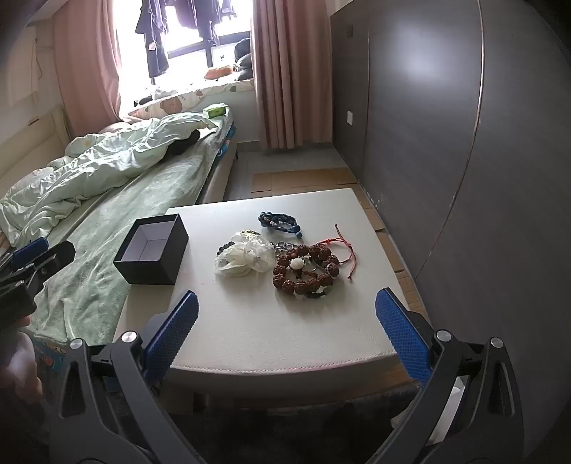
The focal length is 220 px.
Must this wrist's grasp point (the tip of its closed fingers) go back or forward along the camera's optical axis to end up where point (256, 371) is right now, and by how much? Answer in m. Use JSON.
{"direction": "forward", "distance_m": 0.082}

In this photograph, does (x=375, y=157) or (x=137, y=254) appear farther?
(x=375, y=157)

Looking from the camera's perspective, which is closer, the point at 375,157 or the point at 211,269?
the point at 211,269

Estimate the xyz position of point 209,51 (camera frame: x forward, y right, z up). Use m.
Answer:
(1.857, -0.912, 2.097)

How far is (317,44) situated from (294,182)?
110.2 centimetres

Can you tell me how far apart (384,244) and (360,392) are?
25.70 inches

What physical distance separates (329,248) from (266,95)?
1.516 metres

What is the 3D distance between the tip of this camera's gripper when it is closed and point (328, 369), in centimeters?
15.5

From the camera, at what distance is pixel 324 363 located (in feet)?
0.709

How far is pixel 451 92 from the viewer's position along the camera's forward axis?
403mm

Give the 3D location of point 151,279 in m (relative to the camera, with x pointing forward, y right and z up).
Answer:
(0.307, -0.222, -0.084)

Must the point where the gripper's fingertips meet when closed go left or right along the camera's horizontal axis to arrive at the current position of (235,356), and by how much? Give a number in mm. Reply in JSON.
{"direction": "left", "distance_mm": 62}

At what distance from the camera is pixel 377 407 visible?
44.5 cm

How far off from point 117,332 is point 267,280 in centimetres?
26.7

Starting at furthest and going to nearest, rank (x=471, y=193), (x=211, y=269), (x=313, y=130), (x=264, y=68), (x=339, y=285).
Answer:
(x=313, y=130) → (x=264, y=68) → (x=471, y=193) → (x=211, y=269) → (x=339, y=285)

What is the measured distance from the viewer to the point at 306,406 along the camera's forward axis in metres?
0.478

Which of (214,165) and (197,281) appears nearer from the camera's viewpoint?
(197,281)

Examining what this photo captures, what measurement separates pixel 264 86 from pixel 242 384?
5.637 feet

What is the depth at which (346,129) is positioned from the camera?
1.410 m

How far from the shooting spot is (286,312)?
0.277m

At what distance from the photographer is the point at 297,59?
1.248m

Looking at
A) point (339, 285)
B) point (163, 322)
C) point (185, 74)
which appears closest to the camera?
point (163, 322)

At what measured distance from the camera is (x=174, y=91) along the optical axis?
1638mm

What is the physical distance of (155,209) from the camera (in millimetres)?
503

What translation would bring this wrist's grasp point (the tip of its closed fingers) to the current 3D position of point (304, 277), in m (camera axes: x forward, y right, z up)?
(0.190, 0.026, -0.035)

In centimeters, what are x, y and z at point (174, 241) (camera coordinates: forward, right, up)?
(33.8, -18.9, -2.1)

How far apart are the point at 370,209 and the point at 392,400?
0.937 meters
